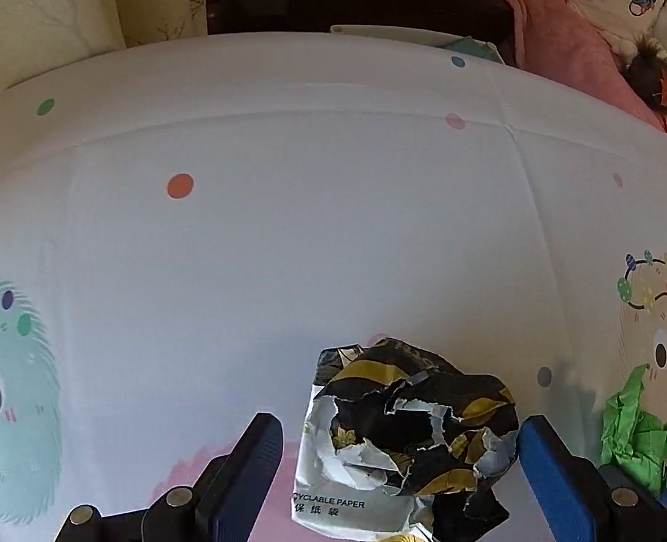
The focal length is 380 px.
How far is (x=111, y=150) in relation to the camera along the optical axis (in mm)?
165

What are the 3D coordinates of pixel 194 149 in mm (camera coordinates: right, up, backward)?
(-70, 61, -172)

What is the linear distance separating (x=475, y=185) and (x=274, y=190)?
0.351 feet

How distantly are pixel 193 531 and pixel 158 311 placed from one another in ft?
0.334

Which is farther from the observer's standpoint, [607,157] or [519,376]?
[607,157]

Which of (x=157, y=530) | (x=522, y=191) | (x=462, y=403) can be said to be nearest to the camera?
(x=157, y=530)

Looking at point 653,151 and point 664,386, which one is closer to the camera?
point 664,386

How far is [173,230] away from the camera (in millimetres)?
159

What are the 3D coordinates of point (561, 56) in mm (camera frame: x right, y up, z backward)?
(417, 449, -558)

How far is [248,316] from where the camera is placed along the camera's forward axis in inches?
6.07

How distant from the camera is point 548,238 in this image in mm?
195

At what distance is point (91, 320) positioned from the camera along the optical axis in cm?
14.2

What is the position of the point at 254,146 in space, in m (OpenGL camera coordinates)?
(-0.040, 0.062, -0.177)

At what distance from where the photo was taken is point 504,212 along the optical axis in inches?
7.61

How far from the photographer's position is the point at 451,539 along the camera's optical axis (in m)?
0.093

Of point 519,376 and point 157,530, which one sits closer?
point 157,530

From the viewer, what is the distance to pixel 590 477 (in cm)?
6.4

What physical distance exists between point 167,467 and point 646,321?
0.303 meters

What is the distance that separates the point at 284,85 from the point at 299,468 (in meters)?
0.186

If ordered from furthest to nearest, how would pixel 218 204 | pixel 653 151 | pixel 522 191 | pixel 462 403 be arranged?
pixel 653 151 > pixel 522 191 > pixel 218 204 > pixel 462 403

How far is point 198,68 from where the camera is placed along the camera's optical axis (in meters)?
0.187

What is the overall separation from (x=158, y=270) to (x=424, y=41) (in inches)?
24.64
